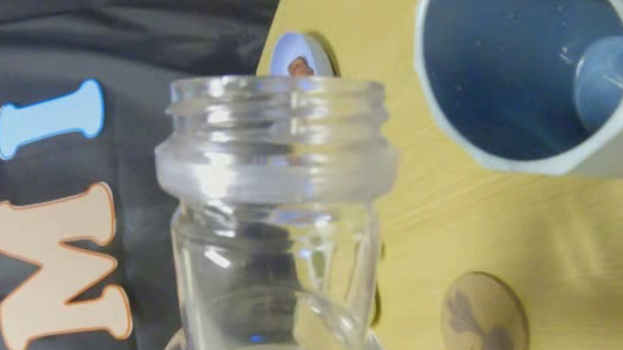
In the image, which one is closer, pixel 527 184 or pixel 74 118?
pixel 527 184

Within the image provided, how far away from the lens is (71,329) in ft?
2.060

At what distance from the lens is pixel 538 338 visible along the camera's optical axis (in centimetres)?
17.8

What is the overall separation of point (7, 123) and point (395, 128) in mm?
936

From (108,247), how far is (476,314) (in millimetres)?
722

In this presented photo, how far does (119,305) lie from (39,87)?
0.687 metres

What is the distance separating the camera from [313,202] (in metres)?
0.064

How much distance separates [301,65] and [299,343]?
1.552ft

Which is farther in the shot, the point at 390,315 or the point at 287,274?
the point at 390,315

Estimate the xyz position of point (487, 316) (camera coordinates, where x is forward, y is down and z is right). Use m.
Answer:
(0.226, 0.100, 0.122)

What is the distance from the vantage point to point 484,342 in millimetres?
224

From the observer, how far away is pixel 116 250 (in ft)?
2.342

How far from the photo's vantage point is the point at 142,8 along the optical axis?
0.893 meters

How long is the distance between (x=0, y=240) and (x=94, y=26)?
0.684 meters

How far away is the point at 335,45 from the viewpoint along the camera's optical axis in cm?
46.7

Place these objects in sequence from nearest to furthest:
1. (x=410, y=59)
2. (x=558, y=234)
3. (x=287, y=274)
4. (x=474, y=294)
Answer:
(x=287, y=274)
(x=558, y=234)
(x=474, y=294)
(x=410, y=59)

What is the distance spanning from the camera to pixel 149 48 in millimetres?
894

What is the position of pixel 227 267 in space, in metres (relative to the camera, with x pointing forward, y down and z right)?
(0.067, 0.019, -0.015)

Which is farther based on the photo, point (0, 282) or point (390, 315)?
point (0, 282)

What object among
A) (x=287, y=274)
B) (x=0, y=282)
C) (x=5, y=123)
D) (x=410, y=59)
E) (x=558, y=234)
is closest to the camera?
(x=287, y=274)

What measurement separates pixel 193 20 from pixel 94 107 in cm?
36.3

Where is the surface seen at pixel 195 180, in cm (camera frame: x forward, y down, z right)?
(6.4, 0.0, -1.9)

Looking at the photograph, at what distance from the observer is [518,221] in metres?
0.207
